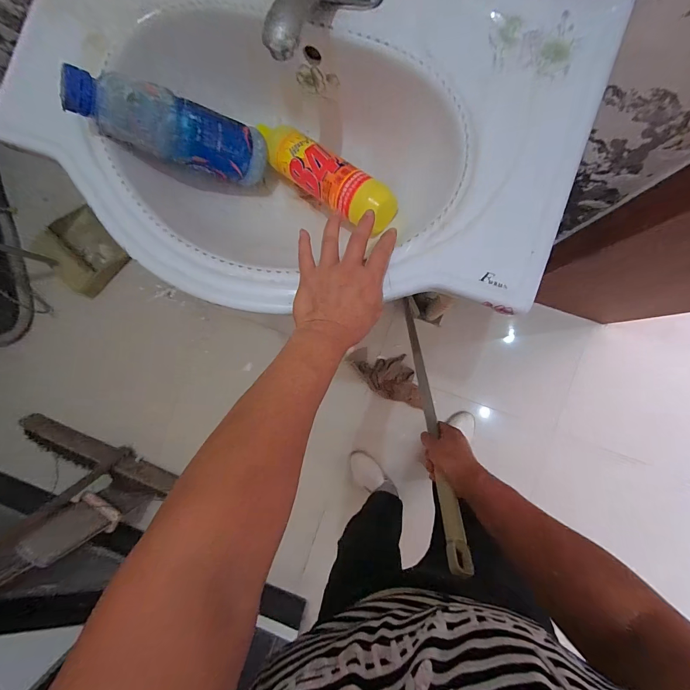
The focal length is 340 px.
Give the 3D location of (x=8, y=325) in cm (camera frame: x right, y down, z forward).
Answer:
(-130.1, -7.3, 130.6)

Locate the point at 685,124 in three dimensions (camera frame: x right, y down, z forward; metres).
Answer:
(0.492, -0.320, 0.489)

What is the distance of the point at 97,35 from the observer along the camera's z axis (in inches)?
15.68

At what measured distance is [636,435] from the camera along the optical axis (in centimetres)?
102.7

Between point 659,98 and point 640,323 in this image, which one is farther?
point 640,323

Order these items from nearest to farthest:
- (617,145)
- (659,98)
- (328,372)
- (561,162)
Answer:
1. (328,372)
2. (561,162)
3. (659,98)
4. (617,145)

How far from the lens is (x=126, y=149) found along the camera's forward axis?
403mm

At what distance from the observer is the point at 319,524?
3.887 ft

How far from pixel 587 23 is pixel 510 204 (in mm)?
213

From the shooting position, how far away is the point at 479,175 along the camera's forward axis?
36.2 cm

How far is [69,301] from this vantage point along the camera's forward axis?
1246 millimetres

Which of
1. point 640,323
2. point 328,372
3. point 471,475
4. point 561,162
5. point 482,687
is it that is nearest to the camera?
point 482,687

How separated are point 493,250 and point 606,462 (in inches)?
43.19

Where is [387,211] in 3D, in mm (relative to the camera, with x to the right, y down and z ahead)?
(54, -169, 427)

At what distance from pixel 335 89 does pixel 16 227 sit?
1.612 m

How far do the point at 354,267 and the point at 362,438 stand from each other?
95.6 cm

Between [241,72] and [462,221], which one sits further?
[241,72]

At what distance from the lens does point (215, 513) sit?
19.3 cm

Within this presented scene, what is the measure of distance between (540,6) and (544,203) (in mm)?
220

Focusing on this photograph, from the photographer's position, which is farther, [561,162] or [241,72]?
[241,72]

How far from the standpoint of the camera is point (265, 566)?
212 mm

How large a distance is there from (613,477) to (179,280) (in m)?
1.316

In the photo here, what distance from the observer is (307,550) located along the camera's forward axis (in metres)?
1.167
